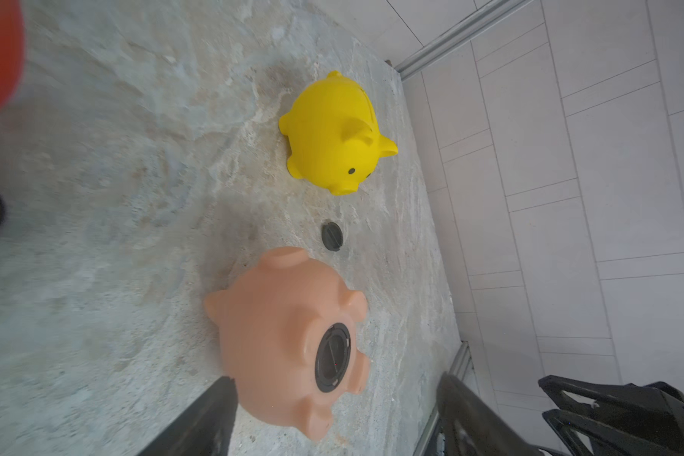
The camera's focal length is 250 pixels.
Measured only along the gripper's pointing direction, how far away from the fingertips is the yellow piggy bank? Answer in a sentence.
Along the gripper's pointing direction, the yellow piggy bank lies ahead of the fingertips by 0.205 m.
In its own camera frame, must the tool tip rise or drop to point straight at the yellow piggy bank? Answer in a sentence.
Judging by the wrist camera, the tool tip reaches alignment with the yellow piggy bank by moving up.
